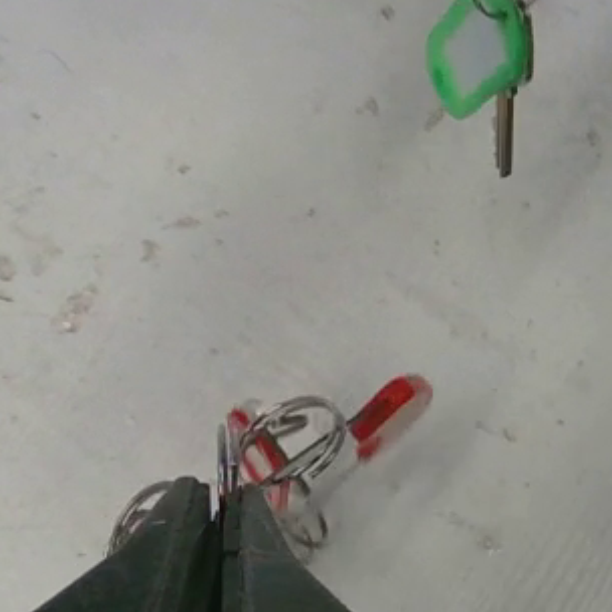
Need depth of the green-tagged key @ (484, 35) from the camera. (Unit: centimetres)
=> 17.7 centimetres
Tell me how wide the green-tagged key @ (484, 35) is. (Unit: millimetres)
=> 21 millimetres
